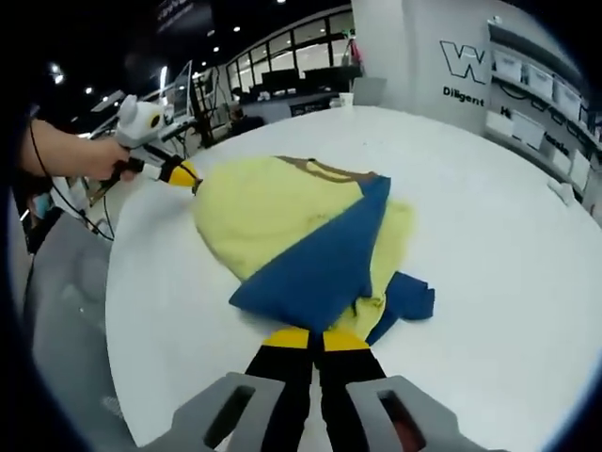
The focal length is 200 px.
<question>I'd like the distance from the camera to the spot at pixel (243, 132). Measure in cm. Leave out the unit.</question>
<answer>244.3</answer>
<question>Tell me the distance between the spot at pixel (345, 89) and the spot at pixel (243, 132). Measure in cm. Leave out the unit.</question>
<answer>152.1</answer>
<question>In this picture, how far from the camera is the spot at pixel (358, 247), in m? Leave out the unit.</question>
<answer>0.162</answer>
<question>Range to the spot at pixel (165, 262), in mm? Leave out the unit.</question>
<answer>215</answer>
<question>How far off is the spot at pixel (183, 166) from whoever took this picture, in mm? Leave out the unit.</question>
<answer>263</answer>
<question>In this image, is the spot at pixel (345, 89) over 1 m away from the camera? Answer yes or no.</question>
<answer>Yes.</answer>
